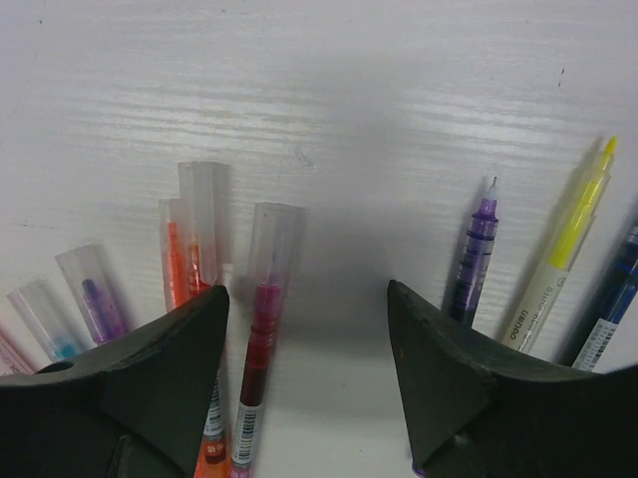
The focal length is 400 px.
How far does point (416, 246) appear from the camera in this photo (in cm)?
14.5

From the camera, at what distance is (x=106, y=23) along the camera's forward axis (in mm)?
136

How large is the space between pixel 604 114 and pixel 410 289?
0.086 m

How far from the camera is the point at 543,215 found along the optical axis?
0.454 ft

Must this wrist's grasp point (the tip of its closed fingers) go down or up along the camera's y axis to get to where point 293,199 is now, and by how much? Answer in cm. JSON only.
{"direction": "up", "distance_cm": 3.5}

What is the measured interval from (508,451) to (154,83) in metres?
0.149

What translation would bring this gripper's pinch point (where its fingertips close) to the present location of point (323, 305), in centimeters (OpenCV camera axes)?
(0.6, 0.6, 0.5)

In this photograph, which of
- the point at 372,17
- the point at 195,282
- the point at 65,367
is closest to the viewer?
the point at 65,367

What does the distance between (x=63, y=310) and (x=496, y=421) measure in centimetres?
17.2

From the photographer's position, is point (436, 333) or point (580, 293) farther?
point (580, 293)

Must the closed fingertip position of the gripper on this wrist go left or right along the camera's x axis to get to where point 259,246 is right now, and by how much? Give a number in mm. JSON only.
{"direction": "left", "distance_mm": 18}

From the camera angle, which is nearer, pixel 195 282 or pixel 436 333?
pixel 436 333

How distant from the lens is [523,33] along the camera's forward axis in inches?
4.93

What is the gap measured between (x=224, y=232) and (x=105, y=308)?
0.060 metres

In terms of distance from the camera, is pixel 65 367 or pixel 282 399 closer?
pixel 65 367

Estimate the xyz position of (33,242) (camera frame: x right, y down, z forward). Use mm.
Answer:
(-117, 0, 159)

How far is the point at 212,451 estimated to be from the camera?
0.168 metres

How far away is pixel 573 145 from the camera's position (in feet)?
0.433

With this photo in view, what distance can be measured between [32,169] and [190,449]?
12.3cm

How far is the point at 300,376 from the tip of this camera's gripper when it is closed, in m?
0.039

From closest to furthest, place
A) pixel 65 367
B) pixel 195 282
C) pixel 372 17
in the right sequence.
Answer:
pixel 65 367 < pixel 372 17 < pixel 195 282

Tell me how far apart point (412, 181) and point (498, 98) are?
0.039m

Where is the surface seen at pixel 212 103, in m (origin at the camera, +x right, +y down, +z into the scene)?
(-0.038, -0.049, 0.139)

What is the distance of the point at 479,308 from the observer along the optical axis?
14.9cm

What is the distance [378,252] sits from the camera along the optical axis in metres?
0.147

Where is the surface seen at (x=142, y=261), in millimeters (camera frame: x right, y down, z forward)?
(-71, 8, 156)

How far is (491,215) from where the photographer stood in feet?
0.444
